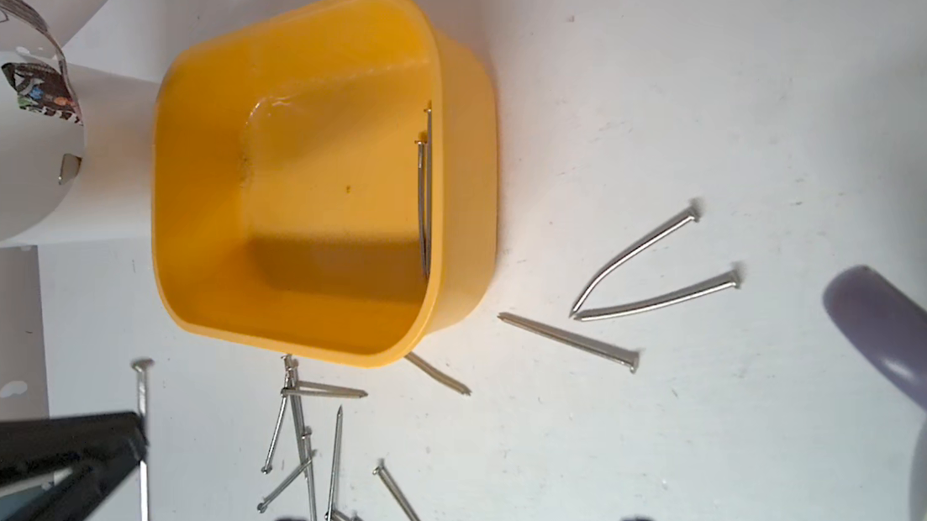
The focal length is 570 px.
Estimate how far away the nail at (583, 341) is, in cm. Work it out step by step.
Physical size ≈ 6.7 cm
Opposite edges: (508, 312), (637, 363)
Size in pixels = √((637 - 508)² + (363 - 312)²) = 139 px
Depth = focal length · physical size / size in pixels = 570 · 6.7 / 139 = 27.5 cm
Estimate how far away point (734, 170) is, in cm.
23.1
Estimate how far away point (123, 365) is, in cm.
53.4
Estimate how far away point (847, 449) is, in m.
0.209
